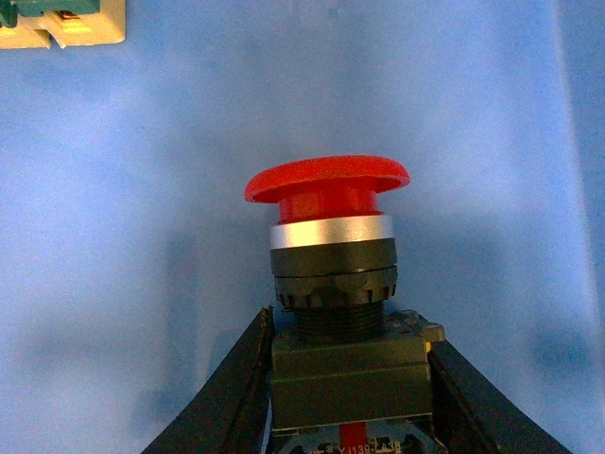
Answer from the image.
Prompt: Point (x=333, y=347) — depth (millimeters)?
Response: 77 mm

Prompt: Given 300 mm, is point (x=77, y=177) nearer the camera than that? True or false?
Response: True

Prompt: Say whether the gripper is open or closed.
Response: Closed on an object

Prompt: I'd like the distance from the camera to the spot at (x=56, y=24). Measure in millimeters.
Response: 99 mm

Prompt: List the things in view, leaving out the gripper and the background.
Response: A red mushroom-head push button switch, and part of a yellow and green object

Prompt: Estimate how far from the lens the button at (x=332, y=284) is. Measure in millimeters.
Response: 80 mm

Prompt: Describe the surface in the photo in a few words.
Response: A plain blue surface

